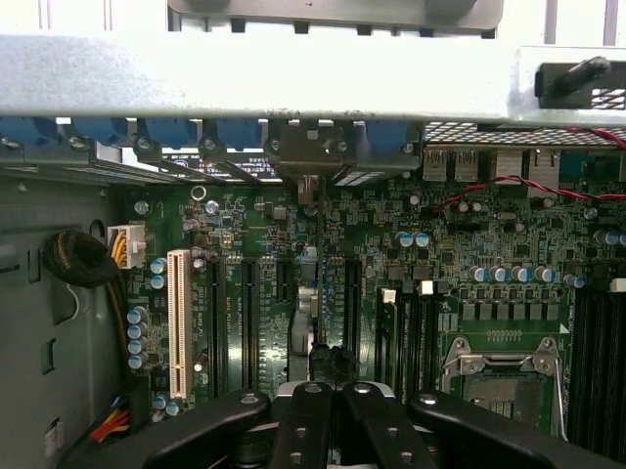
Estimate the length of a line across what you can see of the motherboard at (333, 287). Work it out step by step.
Actual size ≈ 27.3 cm
Opposite edges: (128, 281), (575, 295)
Apparent size = √((575 − 128)² + (295 − 281)²) = 447 px
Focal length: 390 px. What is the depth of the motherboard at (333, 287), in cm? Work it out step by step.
Distance = focal length × actual size ÷ apparent size = 390 × 27.3 ÷ 447 = 23.8 cm
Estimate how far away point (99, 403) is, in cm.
21.3
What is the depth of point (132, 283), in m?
0.229
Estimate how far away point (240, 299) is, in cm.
23.1
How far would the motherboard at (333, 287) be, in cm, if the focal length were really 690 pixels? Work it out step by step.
Distance = focal length × actual size ÷ apparent size = 690 × 27.3 ÷ 447 = 42.1 cm
